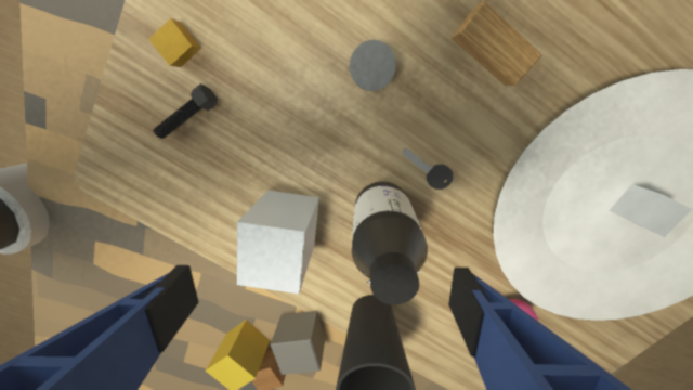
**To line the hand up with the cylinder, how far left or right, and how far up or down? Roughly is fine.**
3 cm to the right / 9 cm up

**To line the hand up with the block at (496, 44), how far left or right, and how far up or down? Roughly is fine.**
12 cm to the right / 10 cm up

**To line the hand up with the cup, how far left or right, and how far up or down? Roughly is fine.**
3 cm to the right / 14 cm down

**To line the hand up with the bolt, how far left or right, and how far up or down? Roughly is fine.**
14 cm to the left / 5 cm up

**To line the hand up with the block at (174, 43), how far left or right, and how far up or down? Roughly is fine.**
14 cm to the left / 11 cm up

